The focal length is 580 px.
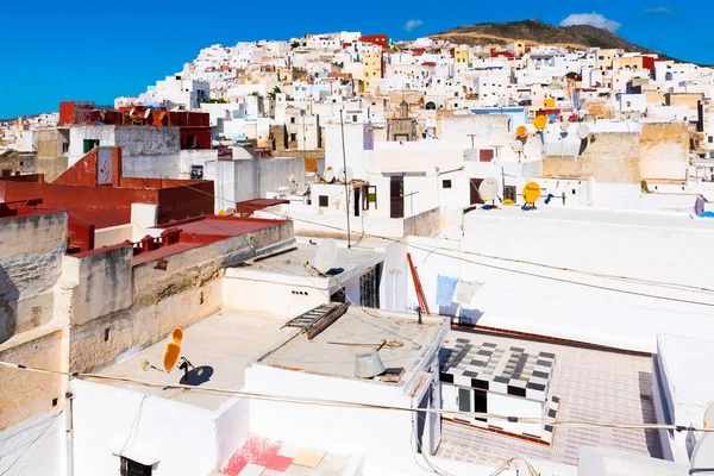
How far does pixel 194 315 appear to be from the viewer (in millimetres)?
10797

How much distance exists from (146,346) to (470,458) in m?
5.56

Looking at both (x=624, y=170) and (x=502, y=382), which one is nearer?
(x=502, y=382)

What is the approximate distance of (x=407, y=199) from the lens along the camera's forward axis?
18.9 meters

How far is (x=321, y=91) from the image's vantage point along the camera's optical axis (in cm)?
7650

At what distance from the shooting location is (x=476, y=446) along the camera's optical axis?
334 inches

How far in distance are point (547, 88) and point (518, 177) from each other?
61.0 m

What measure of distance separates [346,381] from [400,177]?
12258 mm

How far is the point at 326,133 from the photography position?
2431cm

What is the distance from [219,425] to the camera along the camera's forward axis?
7.11 meters

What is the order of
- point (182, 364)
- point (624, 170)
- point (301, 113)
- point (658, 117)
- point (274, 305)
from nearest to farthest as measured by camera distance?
point (182, 364) < point (274, 305) < point (624, 170) < point (658, 117) < point (301, 113)

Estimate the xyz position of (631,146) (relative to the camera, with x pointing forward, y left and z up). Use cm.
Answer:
(2270, -1080, 359)

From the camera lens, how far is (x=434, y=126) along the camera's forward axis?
52812mm

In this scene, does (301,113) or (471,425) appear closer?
(471,425)

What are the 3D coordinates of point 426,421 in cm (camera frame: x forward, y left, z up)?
(770, -93, -246)

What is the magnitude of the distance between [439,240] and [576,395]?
19.1 feet

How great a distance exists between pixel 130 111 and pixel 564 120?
2099cm

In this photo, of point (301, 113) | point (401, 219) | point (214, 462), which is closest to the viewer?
point (214, 462)

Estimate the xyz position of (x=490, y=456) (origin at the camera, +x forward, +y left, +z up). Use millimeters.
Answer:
(8156, -1894, -3089)

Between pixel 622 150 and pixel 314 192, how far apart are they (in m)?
12.7

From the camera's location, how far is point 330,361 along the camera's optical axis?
7938 millimetres

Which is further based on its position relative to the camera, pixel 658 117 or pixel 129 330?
pixel 658 117

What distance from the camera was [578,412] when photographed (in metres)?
9.30
